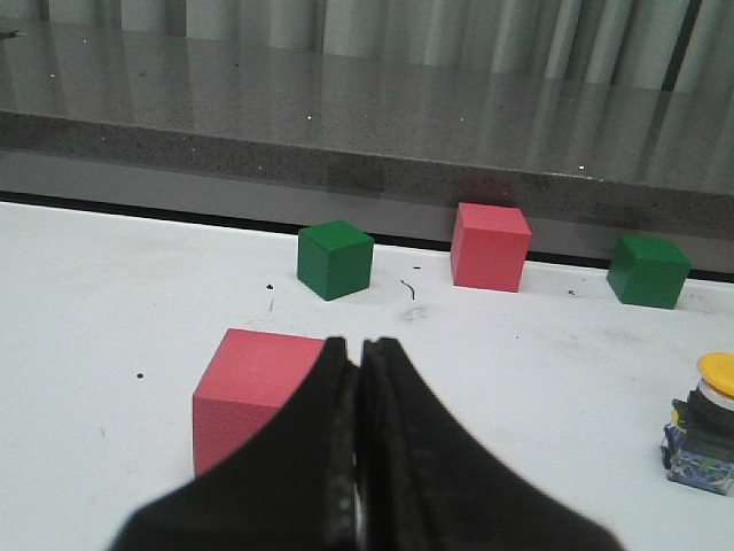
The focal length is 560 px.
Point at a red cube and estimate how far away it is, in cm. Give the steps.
Pixel: (490, 243)
Edges: (485, 288), (494, 205)
Apparent size = sqrt((494 - 485)**2 + (288 - 205)**2) = 83 px
True size ~ 8.0 cm
Depth = focal length * true size / apparent size = 560 * 8.0 / 83 = 54.0 cm
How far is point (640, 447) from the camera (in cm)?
35.9
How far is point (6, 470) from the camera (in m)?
0.298
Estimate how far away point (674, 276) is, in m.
0.502
